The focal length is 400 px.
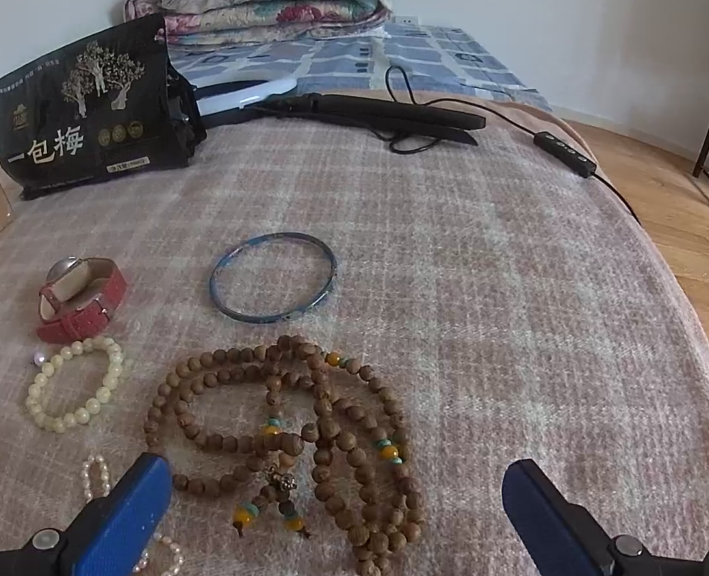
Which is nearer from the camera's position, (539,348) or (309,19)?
(539,348)

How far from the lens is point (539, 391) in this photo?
0.16m

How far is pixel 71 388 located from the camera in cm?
16.5

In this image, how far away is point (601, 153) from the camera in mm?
1210

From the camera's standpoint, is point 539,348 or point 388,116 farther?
point 388,116

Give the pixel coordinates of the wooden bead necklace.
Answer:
(317,441)

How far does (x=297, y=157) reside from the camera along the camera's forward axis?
32.9cm

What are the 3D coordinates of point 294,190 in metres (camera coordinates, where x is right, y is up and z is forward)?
(-0.044, 0.073, 0.289)

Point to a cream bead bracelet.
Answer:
[77, 386]

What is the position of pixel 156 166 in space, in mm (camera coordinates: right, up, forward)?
(-182, 120, 331)

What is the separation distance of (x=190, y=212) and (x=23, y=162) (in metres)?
0.25

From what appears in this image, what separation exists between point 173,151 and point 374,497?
1.082 feet

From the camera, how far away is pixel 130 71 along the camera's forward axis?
28.0cm

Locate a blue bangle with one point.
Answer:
(273, 275)

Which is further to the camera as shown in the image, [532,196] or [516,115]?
[516,115]

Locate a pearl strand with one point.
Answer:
(161, 565)

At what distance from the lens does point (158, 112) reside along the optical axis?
296mm

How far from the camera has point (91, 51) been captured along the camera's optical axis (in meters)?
0.26

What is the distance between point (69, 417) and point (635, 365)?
0.940ft

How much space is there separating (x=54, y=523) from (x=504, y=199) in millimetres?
335

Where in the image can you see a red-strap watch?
[83, 298]

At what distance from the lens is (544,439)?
14.7cm

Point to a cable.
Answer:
(418, 149)
